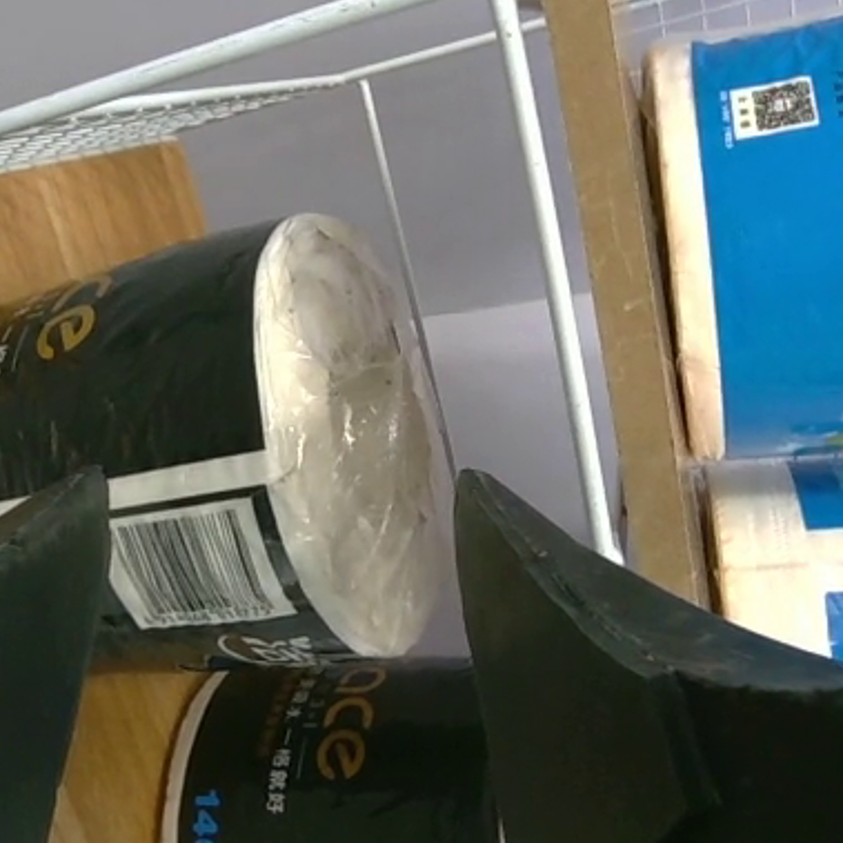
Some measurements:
Is the black roll located at 161,432 further left than the gripper is? Reply YES or NO.
=> YES.
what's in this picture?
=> a pair of dark gripper fingers is in front of black plastic-wrapped rolls, with blue packages off to the right.
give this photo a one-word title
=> shelves
How much farther forward along the approach axis is the black roll located at 161,432 than the fingertips? Use m. Reply in plain English.
=> The forward distance from the fingertips along the approach axis to the black roll located at 161,432 is 0.014 m.
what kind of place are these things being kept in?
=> they're on a rack with white metal wire and wooden boards.
